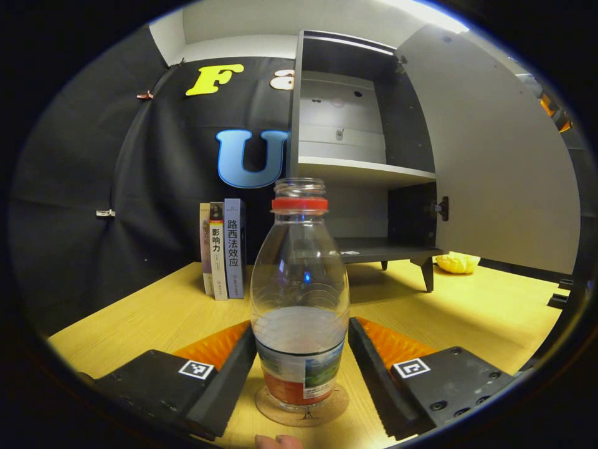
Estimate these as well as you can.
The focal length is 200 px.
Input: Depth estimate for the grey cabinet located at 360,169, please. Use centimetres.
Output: 38.3 centimetres
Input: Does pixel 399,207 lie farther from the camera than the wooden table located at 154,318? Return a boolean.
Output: True
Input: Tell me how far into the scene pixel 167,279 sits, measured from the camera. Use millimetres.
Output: 512 millimetres
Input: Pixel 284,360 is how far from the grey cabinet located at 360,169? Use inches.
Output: 15.3 inches
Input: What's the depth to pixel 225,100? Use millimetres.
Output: 745 millimetres
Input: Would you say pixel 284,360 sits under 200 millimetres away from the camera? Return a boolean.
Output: True
